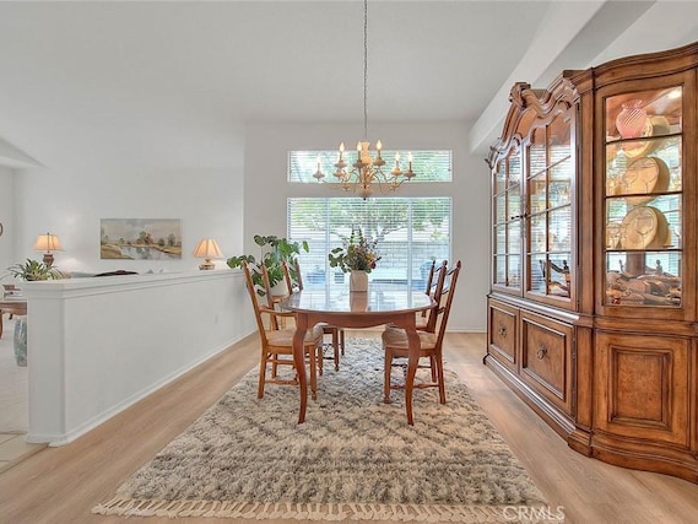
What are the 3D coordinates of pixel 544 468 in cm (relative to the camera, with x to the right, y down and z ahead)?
(102, 108, 194)

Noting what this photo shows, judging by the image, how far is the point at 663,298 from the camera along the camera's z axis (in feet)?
6.34

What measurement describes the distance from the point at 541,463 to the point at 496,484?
39 cm

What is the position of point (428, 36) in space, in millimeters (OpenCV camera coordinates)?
(777, -2193, 3627)

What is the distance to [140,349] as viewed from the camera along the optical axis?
2973mm

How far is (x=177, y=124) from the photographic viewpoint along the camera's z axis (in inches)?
226

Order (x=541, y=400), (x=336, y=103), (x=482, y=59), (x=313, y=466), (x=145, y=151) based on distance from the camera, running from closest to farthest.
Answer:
(x=313, y=466)
(x=541, y=400)
(x=482, y=59)
(x=336, y=103)
(x=145, y=151)

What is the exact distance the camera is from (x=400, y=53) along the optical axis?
3.86 m

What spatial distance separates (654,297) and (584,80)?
4.20ft

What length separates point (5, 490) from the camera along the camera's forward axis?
181 centimetres

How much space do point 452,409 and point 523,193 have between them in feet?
5.84

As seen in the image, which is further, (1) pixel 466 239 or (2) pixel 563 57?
(1) pixel 466 239

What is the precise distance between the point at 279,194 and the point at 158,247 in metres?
3.14

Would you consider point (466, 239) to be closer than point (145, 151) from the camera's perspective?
Yes

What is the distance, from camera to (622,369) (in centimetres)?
199

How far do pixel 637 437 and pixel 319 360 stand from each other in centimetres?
231

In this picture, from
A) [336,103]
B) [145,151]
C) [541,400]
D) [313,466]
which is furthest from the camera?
[145,151]

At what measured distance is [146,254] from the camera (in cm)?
724

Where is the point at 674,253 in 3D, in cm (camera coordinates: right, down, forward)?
(170, -5, 191)

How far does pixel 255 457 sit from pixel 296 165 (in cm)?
434

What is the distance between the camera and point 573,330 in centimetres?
219

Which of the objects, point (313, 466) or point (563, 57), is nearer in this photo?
point (313, 466)

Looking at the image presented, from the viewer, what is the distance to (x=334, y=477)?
1.85 metres
